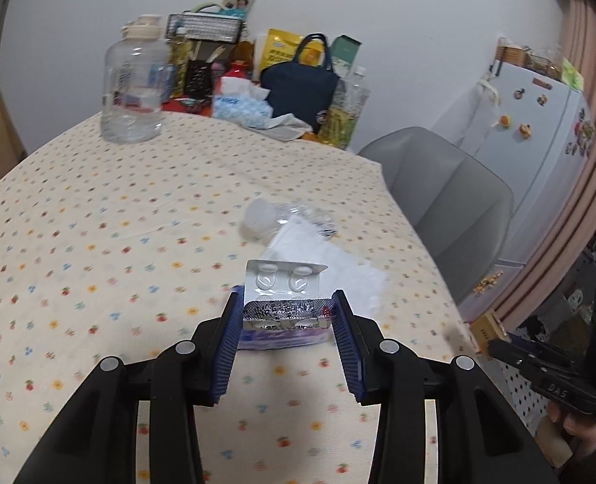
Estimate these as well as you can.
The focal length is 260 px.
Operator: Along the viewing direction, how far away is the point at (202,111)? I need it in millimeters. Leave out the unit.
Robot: 574
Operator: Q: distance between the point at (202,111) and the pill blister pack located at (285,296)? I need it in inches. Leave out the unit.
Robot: 24.2
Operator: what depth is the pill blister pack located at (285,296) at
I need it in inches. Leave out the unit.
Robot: 5.3
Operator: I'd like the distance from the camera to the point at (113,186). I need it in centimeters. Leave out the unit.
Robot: 26.0
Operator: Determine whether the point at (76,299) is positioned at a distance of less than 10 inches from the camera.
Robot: Yes.
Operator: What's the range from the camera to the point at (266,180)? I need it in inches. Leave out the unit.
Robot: 15.2
